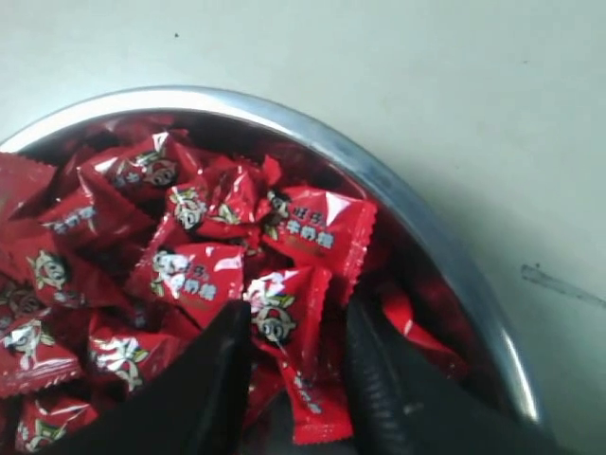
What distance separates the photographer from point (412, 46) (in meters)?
0.165

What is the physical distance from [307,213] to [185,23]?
0.115 metres

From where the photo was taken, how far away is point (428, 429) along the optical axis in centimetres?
6.5

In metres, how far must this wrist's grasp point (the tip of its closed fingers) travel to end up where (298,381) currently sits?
0.026

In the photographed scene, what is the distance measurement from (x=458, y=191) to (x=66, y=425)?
13.9 cm

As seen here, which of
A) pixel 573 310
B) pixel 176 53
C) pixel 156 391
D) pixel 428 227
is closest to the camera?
pixel 156 391

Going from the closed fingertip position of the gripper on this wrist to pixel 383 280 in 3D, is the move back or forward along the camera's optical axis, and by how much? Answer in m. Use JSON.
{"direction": "forward", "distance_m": 0.021}

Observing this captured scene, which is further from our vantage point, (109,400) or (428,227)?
(109,400)

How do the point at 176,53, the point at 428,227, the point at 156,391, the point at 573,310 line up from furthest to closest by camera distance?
1. the point at 176,53
2. the point at 573,310
3. the point at 428,227
4. the point at 156,391

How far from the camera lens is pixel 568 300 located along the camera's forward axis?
13.6cm

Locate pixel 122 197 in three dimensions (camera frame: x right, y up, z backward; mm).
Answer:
(-59, 3, -156)

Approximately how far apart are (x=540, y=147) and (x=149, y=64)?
0.508 ft

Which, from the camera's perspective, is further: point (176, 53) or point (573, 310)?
point (176, 53)

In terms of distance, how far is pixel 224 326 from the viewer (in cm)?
9.8

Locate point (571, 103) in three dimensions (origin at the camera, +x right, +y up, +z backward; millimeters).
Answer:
(84, 32, -146)

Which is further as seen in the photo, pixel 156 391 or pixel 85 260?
pixel 85 260

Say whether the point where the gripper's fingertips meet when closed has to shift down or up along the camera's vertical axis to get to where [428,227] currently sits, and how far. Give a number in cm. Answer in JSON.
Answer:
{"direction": "up", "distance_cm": 2.7}

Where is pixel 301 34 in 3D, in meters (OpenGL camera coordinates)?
(0.000, 0.066, -0.180)

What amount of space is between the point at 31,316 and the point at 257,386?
0.077m

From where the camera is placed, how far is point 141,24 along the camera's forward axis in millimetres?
206

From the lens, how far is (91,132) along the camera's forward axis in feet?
0.529

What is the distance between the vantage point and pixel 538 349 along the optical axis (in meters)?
0.136

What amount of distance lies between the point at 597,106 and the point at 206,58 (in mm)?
141

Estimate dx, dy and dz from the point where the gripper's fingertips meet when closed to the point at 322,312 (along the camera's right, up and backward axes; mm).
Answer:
(6, 2, -12)

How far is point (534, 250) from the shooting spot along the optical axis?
14.1 cm

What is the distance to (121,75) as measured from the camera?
0.204 meters
